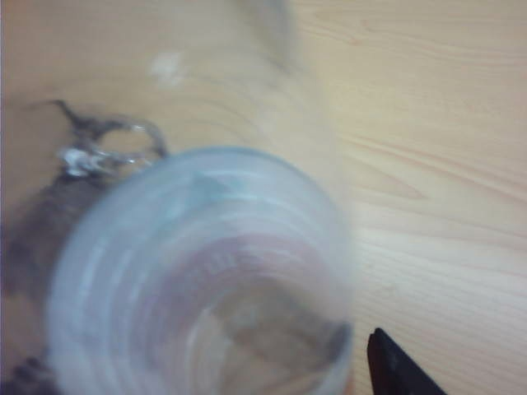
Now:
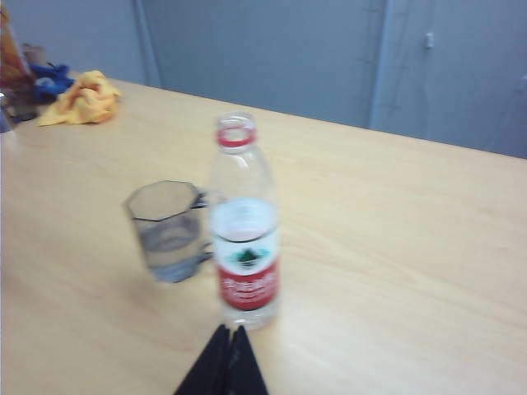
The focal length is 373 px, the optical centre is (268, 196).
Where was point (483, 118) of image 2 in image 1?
out of view
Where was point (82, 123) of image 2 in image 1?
out of view
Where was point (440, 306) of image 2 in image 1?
out of view
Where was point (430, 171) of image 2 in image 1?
out of view
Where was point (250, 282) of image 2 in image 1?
out of view
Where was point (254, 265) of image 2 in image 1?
out of view
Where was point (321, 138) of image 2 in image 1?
out of view
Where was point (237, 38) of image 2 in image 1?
out of view
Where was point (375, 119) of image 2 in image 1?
out of view
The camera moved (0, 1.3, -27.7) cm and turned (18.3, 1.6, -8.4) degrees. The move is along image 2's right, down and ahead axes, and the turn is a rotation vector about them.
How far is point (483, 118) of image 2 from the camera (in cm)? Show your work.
Same point in image 1: out of view, so can't triangulate
Depth ≈ 170.7 cm
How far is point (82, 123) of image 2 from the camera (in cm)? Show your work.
Same point in image 1: out of view, so can't triangulate
Depth ≈ 86.8 cm
